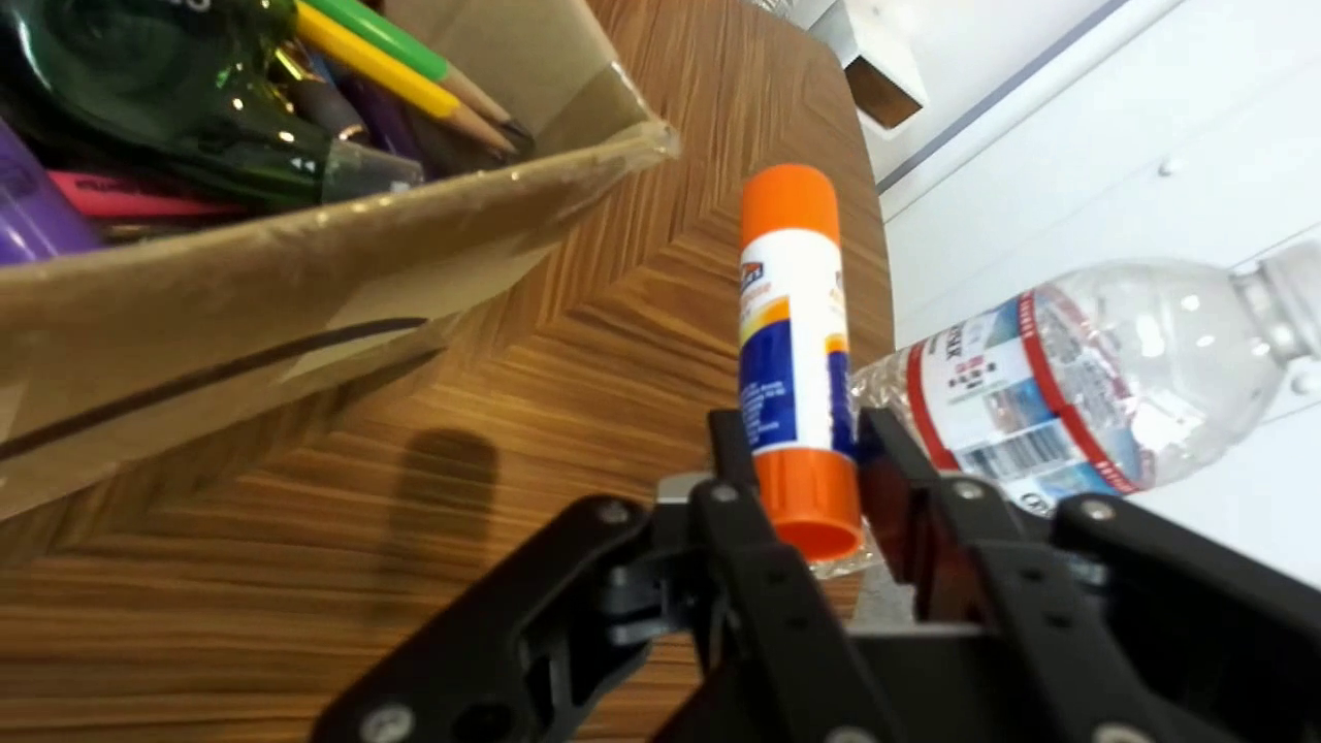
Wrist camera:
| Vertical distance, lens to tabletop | 19cm |
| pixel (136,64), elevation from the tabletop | 7cm |
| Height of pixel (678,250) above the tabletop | 0cm |
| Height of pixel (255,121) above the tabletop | 7cm |
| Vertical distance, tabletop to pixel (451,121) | 7cm |
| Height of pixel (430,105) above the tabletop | 7cm |
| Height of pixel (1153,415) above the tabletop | 14cm |
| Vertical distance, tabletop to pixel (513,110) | 7cm |
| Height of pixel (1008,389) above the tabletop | 12cm |
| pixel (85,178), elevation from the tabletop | 5cm |
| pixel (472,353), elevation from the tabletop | 0cm |
